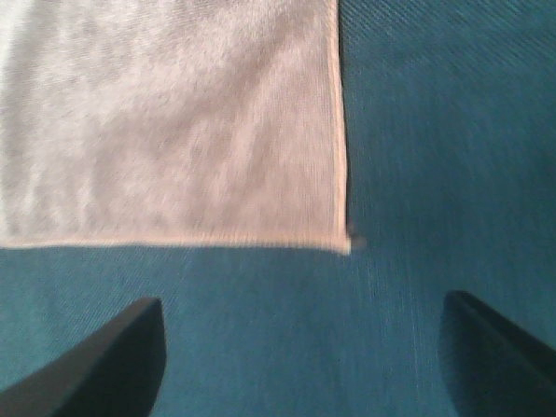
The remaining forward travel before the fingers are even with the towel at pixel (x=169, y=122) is 141 mm.
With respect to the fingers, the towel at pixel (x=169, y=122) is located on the left.
